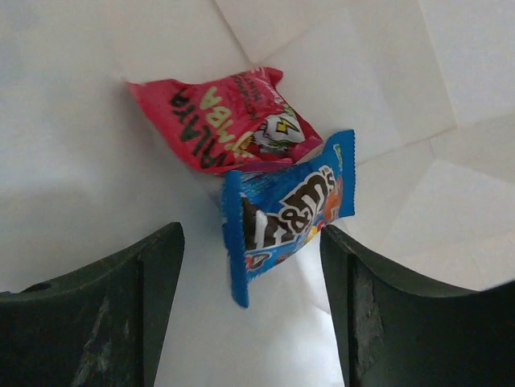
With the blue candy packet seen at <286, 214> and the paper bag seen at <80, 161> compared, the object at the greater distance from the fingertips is the paper bag.
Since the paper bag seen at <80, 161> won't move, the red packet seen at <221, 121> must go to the left in the image to meet it.
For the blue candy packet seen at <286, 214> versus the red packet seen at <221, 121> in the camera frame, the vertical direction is down.
